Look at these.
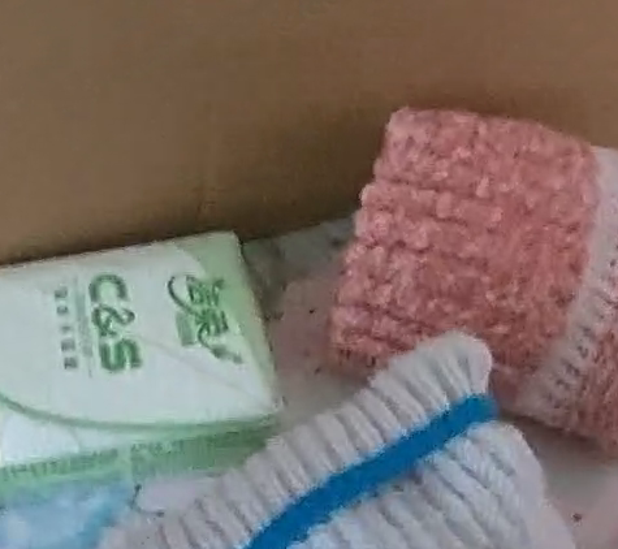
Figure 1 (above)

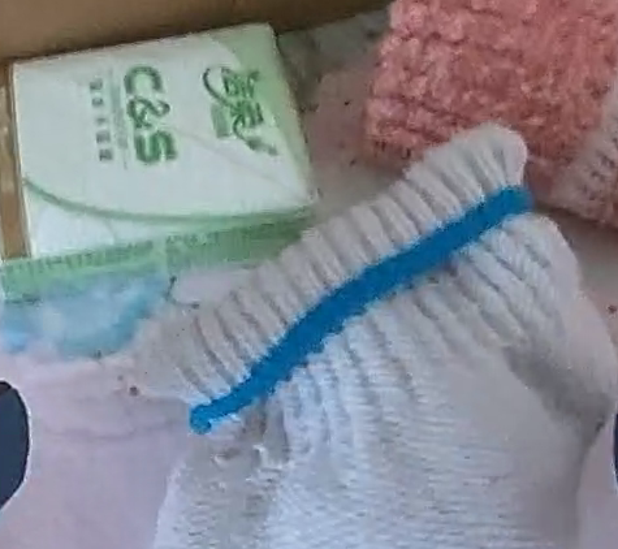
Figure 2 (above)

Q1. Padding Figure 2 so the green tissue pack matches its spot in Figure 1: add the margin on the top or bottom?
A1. top

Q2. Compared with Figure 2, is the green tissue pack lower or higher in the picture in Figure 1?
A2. lower

